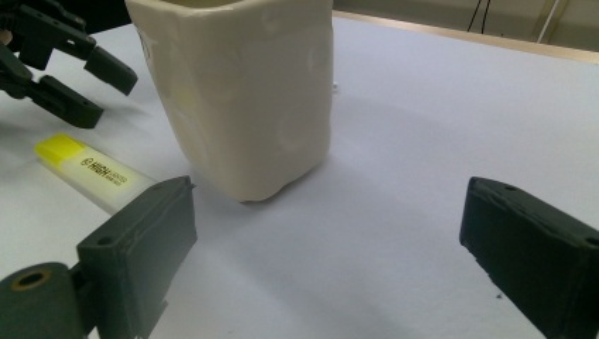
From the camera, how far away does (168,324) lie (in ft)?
0.439

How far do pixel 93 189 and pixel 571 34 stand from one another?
60.87 inches

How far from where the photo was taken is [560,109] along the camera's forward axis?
0.242m

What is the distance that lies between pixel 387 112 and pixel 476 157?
77 mm

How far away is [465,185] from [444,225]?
3.7 centimetres

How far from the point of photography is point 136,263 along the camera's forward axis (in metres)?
0.064

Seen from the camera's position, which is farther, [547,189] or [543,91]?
[543,91]

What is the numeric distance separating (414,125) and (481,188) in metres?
0.164

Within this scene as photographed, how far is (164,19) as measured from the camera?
11.8cm

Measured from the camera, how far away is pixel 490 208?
80 mm

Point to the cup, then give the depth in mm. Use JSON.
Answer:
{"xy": [240, 91], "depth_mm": 129}

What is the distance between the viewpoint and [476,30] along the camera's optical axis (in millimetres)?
1244

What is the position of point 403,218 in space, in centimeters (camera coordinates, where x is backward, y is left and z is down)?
(-17.1, -5.8, 2.7)

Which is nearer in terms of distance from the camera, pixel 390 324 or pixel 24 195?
pixel 390 324

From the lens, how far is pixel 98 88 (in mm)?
321

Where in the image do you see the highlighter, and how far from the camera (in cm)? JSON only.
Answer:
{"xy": [91, 170], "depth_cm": 19.8}

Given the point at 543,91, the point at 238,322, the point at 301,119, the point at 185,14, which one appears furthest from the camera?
the point at 543,91

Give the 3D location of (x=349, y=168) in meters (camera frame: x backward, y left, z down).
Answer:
(-0.204, -0.034, 0.000)

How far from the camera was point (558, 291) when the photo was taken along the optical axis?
6.3cm
